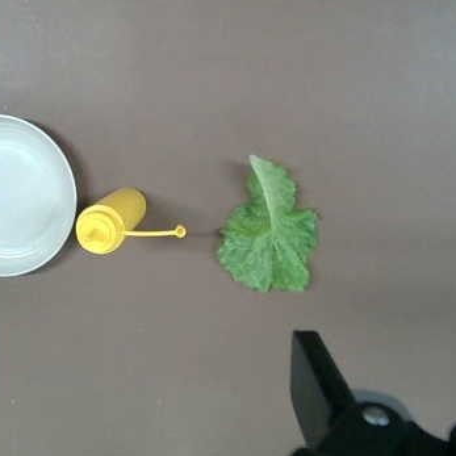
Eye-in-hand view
### Report the depth value at the lettuce leaf at (x=270, y=243).
59.5 centimetres.

### tcp to the yellow squeeze bottle at (x=103, y=226) along the approach axis, how far
30.8 centimetres.

### Does the ray from the fingers go within 3 centimetres of the yellow squeeze bottle at (x=103, y=226)? (yes/no)
No.

### How far left or right of the fingertips is the lettuce leaf at (x=270, y=243)?
Right by 11.9 centimetres.

